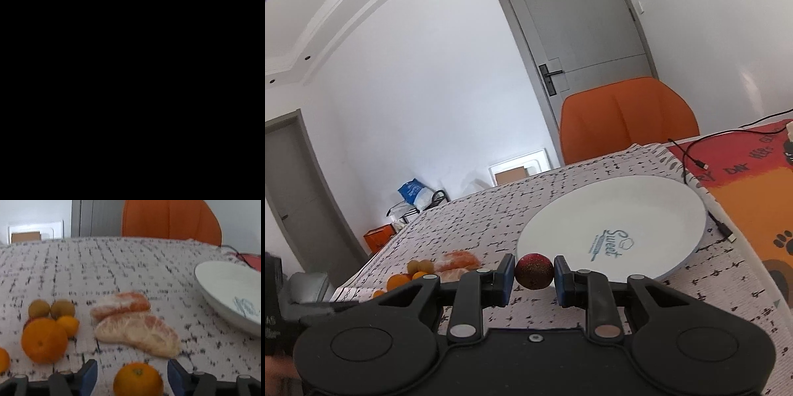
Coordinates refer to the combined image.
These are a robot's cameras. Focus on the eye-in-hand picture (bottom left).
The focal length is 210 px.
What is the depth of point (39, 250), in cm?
40.4
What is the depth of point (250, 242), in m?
0.974
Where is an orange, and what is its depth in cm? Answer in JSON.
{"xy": [137, 386], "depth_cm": 12.9}
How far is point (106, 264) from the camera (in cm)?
35.7
